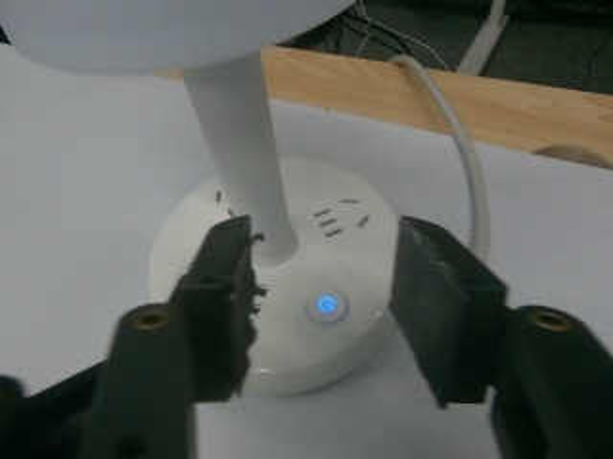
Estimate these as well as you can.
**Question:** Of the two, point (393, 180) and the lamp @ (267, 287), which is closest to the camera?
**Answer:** the lamp @ (267, 287)

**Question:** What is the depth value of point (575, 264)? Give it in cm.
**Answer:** 20.1 cm

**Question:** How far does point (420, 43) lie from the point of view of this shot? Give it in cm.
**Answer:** 164.5 cm

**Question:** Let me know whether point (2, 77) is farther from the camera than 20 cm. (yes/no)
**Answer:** yes

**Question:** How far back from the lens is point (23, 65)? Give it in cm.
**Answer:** 37.9 cm

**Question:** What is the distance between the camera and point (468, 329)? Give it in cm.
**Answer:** 7.4 cm

